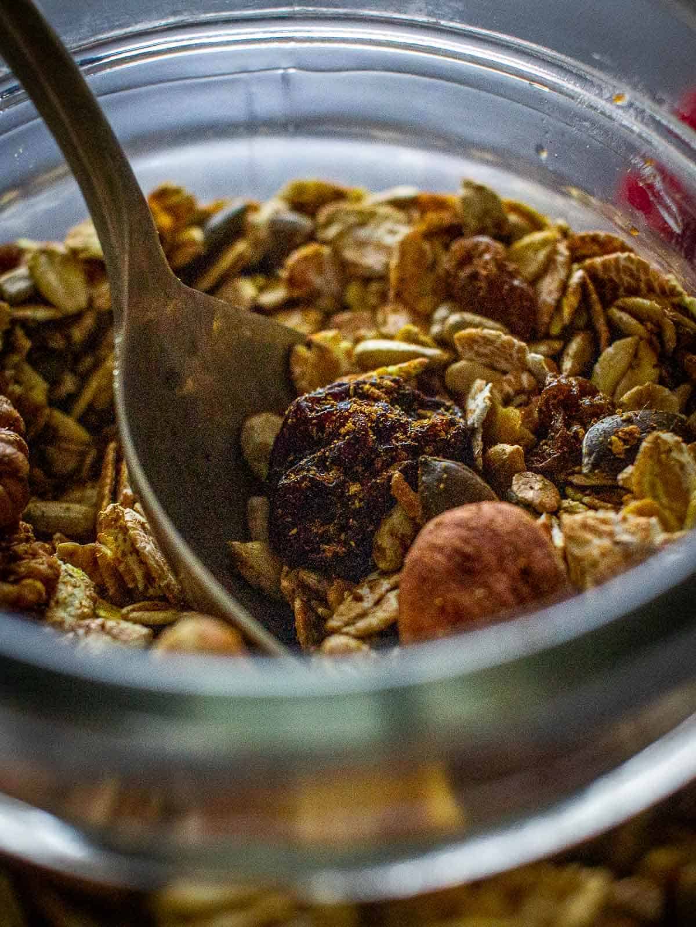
I wonder if the point at (103,475) is further away from the camera than the hazelnut at (475,570).
Options: No | Yes
Yes
Estimate the true distance between the hazelnut at (475,570) and the raisin at (352,467).
Options: 2.3 cm | 6.7 cm | 3.9 cm
2.3 cm
need distance the point at (103,475) to the point at (133,679)
Options: 9.8 cm | 6.7 cm | 4.6 cm | 3.1 cm
4.6 cm
What's the distance from my viewpoint to the raisin at (352,467)?
Options: 22.3 cm | 11.5 cm | 5.9 cm
11.5 cm
What distance separates the point at (133,679) from the camera?
Options: 8.3 cm | 16.1 cm | 61.1 cm | 31.4 cm
8.3 cm
How far away does the point at (297,737) sit from the point where this was shot?
Options: 14.7 cm | 8.3 cm
8.3 cm
Depth of the point at (502,785) from the viewer?
Options: 17.2 cm | 9.1 cm | 4.8 cm
9.1 cm
